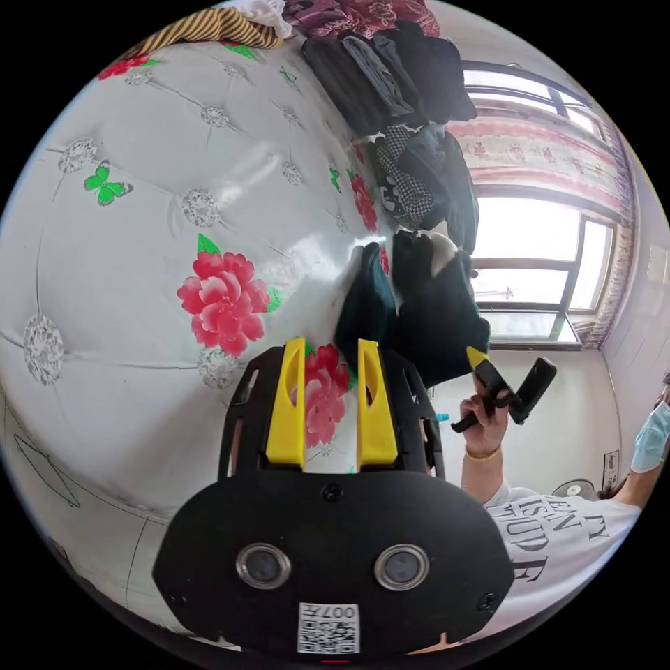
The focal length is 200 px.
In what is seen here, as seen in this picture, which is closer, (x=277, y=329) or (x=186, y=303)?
(x=186, y=303)

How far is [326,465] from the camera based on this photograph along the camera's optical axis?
0.839ft

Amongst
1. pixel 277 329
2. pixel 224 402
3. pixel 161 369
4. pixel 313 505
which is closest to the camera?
pixel 313 505

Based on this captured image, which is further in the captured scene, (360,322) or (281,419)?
(360,322)

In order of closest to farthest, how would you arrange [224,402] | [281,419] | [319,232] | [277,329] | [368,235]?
[281,419] < [224,402] < [277,329] < [319,232] < [368,235]

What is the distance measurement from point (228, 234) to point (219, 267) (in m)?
0.031

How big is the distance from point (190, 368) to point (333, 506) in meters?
0.123

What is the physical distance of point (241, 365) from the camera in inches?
5.92

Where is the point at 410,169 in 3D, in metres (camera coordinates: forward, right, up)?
(0.396, 0.203, 0.468)

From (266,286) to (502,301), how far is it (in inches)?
113.47

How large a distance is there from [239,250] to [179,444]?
15.8cm

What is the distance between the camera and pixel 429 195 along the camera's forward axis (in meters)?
0.433

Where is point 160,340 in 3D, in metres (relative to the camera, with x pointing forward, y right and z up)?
(0.093, -0.110, 0.000)

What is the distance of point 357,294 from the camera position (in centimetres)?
32.1

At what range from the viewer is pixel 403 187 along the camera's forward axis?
46.4 centimetres

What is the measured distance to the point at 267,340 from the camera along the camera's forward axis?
178 mm

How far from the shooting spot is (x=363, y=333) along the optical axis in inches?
11.63

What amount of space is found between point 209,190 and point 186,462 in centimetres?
21.0

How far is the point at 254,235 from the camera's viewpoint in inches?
6.31

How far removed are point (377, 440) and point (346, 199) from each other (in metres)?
0.401

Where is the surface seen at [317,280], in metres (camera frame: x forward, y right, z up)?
(0.248, -0.025, 0.077)

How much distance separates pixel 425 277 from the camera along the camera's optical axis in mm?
600

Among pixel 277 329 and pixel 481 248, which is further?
pixel 481 248
